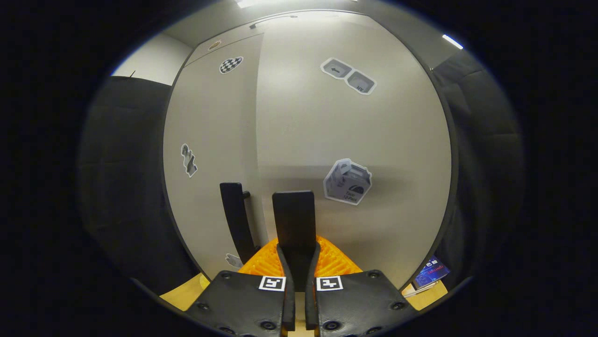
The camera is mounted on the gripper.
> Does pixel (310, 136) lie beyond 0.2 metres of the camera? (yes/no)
no
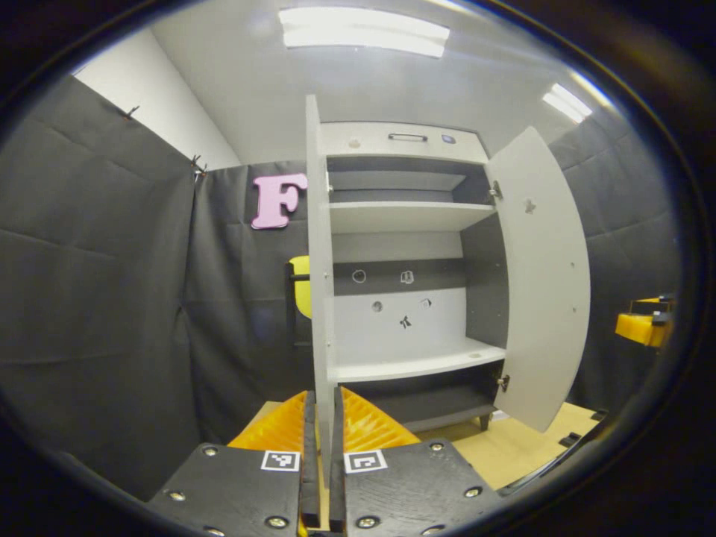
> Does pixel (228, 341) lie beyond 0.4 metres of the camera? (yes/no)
yes
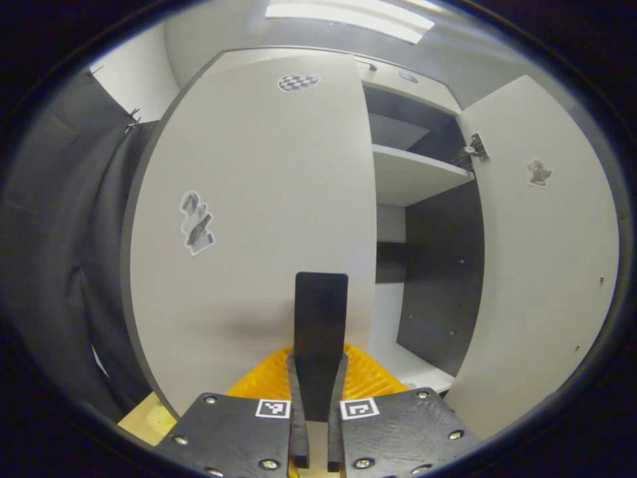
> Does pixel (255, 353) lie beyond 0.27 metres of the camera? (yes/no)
no
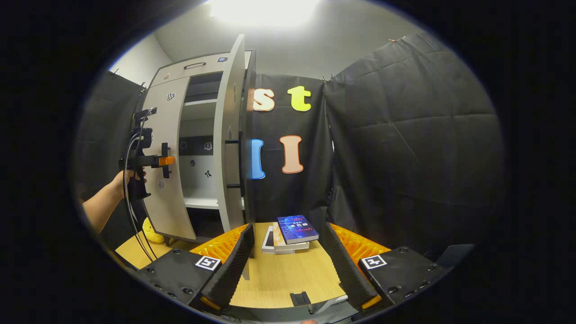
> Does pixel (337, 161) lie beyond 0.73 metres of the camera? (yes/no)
yes
